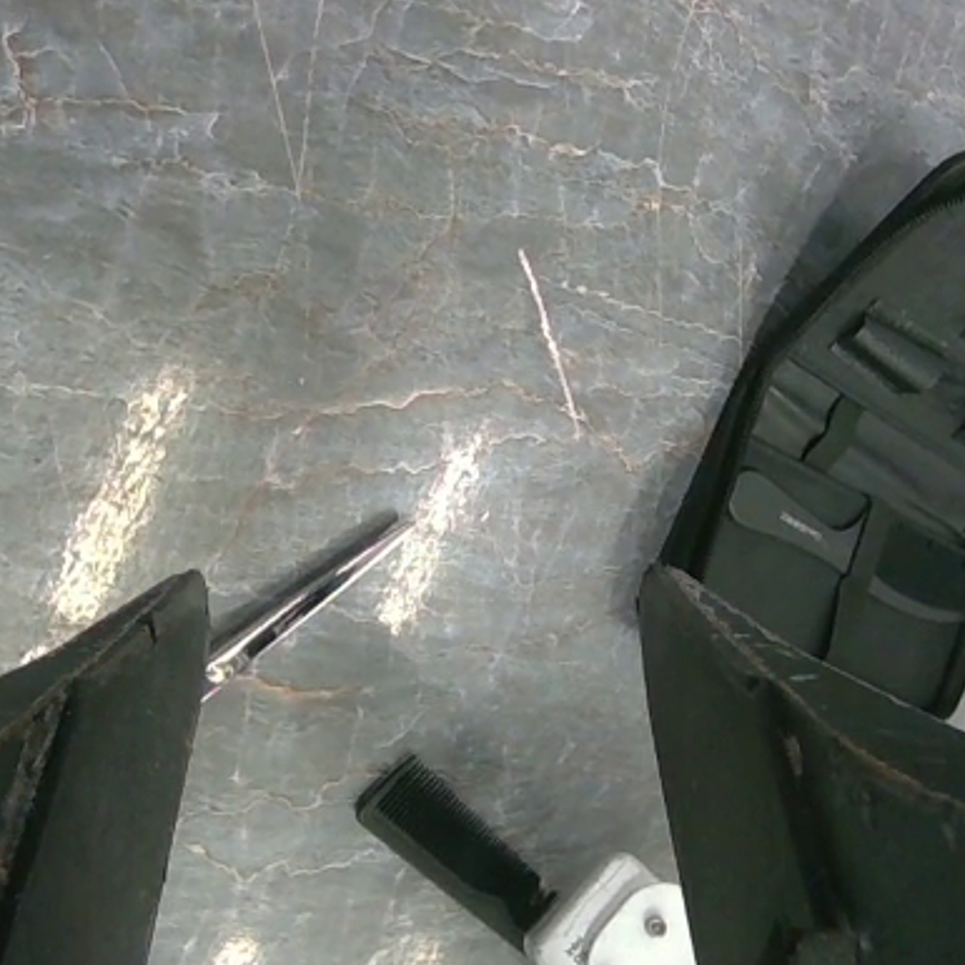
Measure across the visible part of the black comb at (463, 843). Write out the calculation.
Actual size: about 2.8 cm
Opposite edges: (433, 881), (483, 821)
Size in pixels = sqrt((483 - 433)^2 + (881 - 821)^2) = 78 px
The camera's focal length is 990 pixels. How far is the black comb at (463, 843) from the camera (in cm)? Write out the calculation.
Distance = focal length * actual size / size in pixels = 990 * 2.8 / 78 = 35.5 cm
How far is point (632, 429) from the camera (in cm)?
34.6
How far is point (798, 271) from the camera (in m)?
0.36
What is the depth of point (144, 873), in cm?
11.6
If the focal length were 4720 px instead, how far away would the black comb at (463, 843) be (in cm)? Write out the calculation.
Distance = focal length * actual size / size in pixels = 4720 * 2.8 / 78 = 169.4 cm
